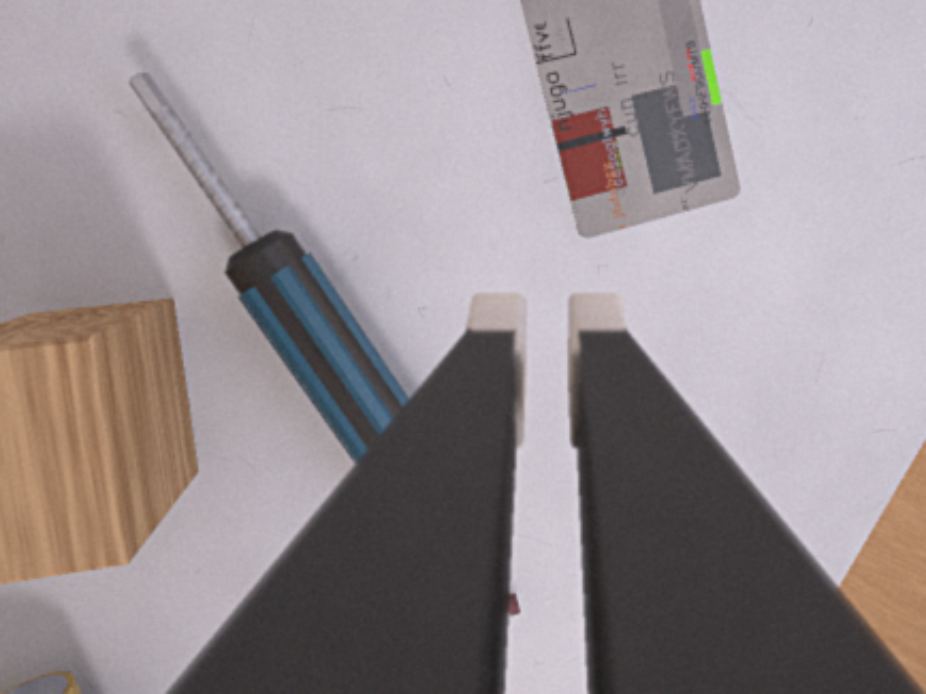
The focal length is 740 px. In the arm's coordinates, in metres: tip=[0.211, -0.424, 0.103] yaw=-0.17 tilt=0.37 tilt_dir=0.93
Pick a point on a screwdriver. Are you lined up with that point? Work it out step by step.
Screwdriver: pixel (293, 304)
Where the gripper would land: (486, 265)
Offset right in the picture ≈ -0.053 m
Offset up in the picture ≈ -0.007 m
Picture right, in the arm's axes = (cos(yaw), sin(yaw)) = (cos(-0.17), sin(-0.17)) = (0.986, -0.169)
Picture up, in the arm's axes = (-sin(yaw), cos(yaw)) = (0.169, 0.986)
Move = offset right * picture right + offset up * picture up = -0.053 * (0.986, -0.169) + (-0.007) * (0.169, 0.986) = (-0.053, 0.002) m
Goal = tip + move = (0.211, -0.424) + (-0.053, 0.002) = (0.158, -0.422) m
Length of the move = sqrt((-0.053)^2 + 0.002^2) = 0.053 m
Lined up (within 0.02 m)? 0.053 >= 0.02, so no
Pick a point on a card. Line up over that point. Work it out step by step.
Card: pixel (628, 75)
Where the gripper would land: (486, 265)
Offset right in the picture ≈ 0.043 m
Offset up in the picture ≈ 0.057 m
Picture right, in the arm's axes = (cos(yaw), sin(yaw)) = (cos(-0.17), sin(-0.17)) = (0.986, -0.169)
Picture up, in the arm's axes = (-sin(yaw), cos(yaw)) = (0.169, 0.986)
Move = offset right * picture right + offset up * picture up = 0.043 * (0.986, -0.169) + 0.057 * (0.169, 0.986) = (0.052, 0.049) m
Goal = tip + move = (0.211, -0.424) + (0.052, 0.049) = (0.263, -0.375) m
Length of the move = sqrt(0.052^2 + 0.049^2) = 0.071 m
Lined up before the move (within 0.02 m)? 0.071 >= 0.02, so no
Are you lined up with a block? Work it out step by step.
Block: pixel (50, 440)
Where the gripper would land: (486, 265)
Offset right in the picture ≈ -0.097 m
Offset up in the picture ≈ -0.030 m
Picture right, in the arm's axes = (cos(yaw), sin(yaw)) = (cos(-0.17), sin(-0.17)) = (0.986, -0.169)
Picture up, in the arm's axes = (-sin(yaw), cos(yaw)) = (0.169, 0.986)
Move = offset right * picture right + offset up * picture up = -0.097 * (0.986, -0.169) + (-0.030) * (0.169, 0.986) = (-0.101, -0.013) m
Goal = tip + move = (0.211, -0.424) + (-0.101, -0.013) = (0.110, -0.437) m
Length of the move = sqrt((-0.101)^2 + (-0.013)^2) = 0.102 m
Lined up (within 0.02 m)? 0.102 >= 0.02, so no
